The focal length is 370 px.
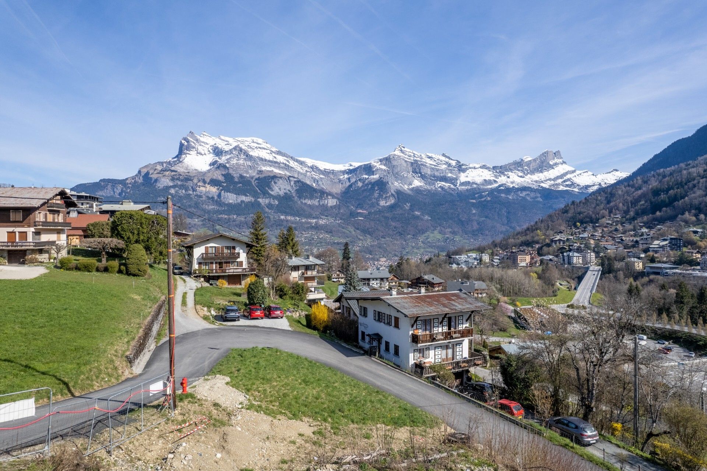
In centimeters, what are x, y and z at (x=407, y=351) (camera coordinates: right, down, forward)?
(481, 1027, 3247)

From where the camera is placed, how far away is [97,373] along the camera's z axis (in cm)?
1742

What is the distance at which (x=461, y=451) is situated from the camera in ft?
46.6

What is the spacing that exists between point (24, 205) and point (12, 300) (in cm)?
2405

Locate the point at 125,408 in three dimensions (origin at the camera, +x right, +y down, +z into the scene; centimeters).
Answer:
(-870, 661, 1398)

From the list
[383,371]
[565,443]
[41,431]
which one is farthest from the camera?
[383,371]

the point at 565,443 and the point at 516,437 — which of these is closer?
the point at 516,437

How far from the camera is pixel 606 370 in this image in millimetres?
29688

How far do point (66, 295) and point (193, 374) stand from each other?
12333 mm

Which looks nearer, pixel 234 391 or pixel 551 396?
pixel 234 391

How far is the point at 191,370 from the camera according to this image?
20.7 metres

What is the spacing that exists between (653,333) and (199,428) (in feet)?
282

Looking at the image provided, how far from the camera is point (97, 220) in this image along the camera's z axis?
220 feet

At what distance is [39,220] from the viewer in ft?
136

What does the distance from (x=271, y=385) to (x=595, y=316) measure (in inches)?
1046

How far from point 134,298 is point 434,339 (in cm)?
2578

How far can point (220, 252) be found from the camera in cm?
5684

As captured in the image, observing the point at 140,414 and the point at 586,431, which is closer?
the point at 140,414

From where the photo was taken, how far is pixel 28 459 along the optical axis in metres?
10.0

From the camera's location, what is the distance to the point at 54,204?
144 ft

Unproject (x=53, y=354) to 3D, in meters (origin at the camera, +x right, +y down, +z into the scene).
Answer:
(-14.08, 5.57, 17.23)

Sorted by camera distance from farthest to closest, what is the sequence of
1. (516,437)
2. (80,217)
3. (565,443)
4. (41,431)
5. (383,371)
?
(80,217)
(383,371)
(565,443)
(516,437)
(41,431)

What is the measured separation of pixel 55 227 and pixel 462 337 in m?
47.4
